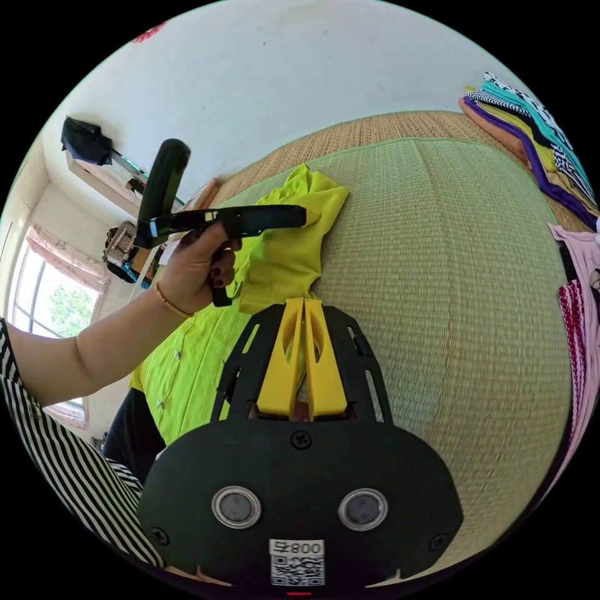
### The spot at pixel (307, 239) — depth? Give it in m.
Approximately 0.201 meters.

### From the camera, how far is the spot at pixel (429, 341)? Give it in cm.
I'd estimate 11.5 centimeters.

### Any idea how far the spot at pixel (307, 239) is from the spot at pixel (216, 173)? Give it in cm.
Roughly 87.7 centimeters.

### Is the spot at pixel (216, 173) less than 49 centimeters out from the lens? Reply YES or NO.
NO

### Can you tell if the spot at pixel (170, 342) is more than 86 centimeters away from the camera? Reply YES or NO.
NO

